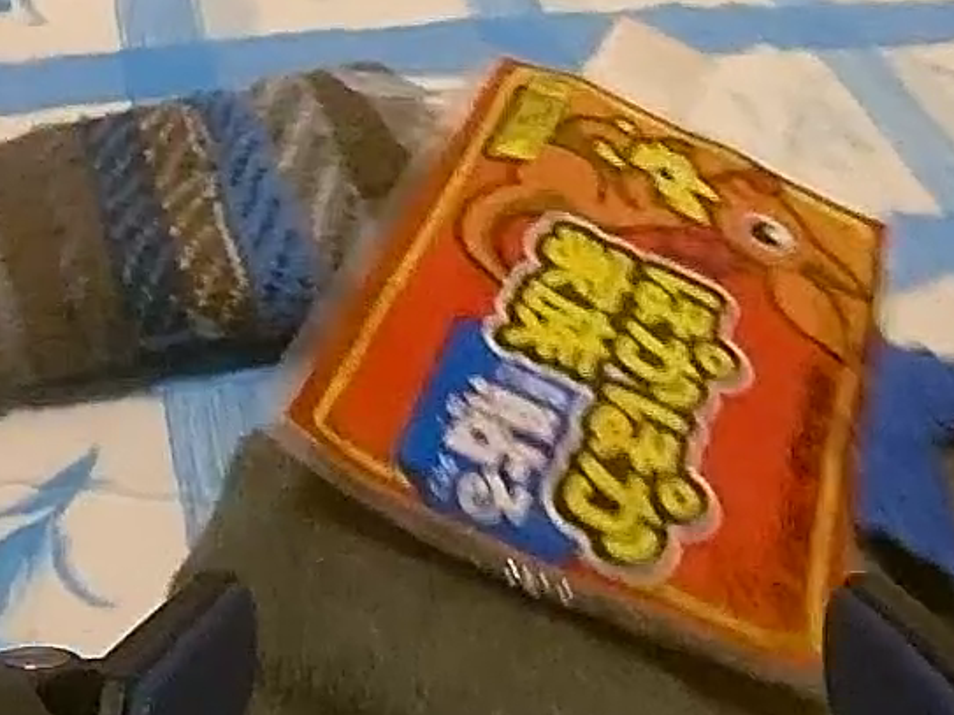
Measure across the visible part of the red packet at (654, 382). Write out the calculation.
Actual size: about 10.2 cm
Endpoints: (374, 247), (851, 477)
Size in the image = sqrt((851 - 374)^2 + (477 - 247)^2) = 530 px
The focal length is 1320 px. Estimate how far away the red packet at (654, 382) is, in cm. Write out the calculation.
Depth = focal length * actual size / size in the image = 1320 * 10.2 / 530 = 25.4 cm
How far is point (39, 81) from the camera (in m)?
0.36
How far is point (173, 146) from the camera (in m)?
0.32
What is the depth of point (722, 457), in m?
0.24
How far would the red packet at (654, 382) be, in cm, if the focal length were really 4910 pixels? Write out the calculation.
Depth = focal length * actual size / size in the image = 4910 * 10.2 / 530 = 94.5 cm
